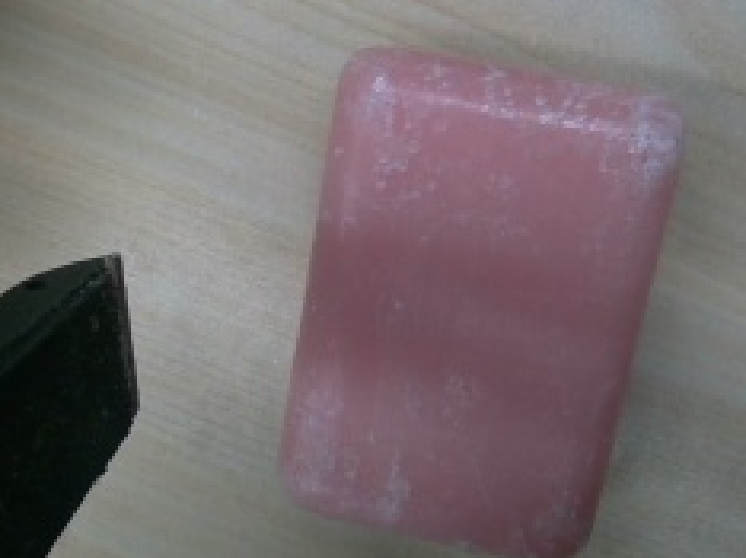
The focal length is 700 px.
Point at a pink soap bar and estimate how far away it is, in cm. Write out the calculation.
Location: (482, 310)
Edge pixels: (426, 534), (519, 71)
Span in pixels = √((519 - 426)² + (534 - 71)²) = 472 px
Actual span ≈ 7.3 cm
Distance from the camera = focal length × actual span / span in pixels = 700 × 7.3 / 472 = 10.8 cm
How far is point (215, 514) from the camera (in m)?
0.15
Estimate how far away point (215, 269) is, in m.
0.14
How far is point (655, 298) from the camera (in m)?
0.13
